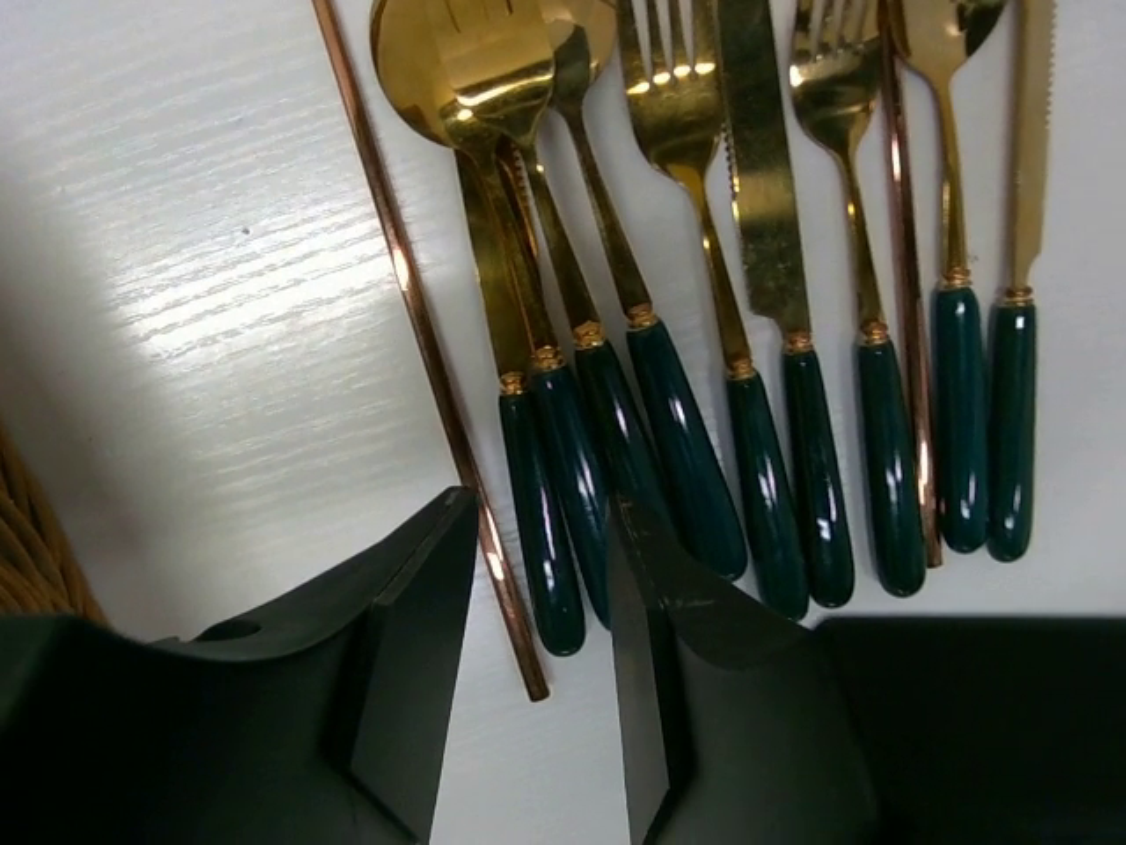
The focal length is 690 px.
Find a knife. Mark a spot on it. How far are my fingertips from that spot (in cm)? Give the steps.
Where the fingertips would meet: at (534, 506), depth ~ 14.9 cm
Knife: at (757, 145), depth ~ 17.9 cm
Forward = object depth - fingertip depth = 17.9 - 14.9 = 3.0 cm
Right of the fingertips ~ 5.7 cm
Down from the fingertips ~ -9.1 cm
Distance = sqrt(forward**2 + right**2 + down**2) = sqrt(3.0**2 + 5.7**2 + (-9.1)**2) = 11.1 cm
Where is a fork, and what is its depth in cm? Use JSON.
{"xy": [834, 62], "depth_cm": 17.4}
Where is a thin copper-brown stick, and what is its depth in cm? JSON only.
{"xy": [409, 277], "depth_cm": 17.6}
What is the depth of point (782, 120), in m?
0.178
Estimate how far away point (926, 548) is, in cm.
21.7
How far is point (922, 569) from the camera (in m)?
0.214
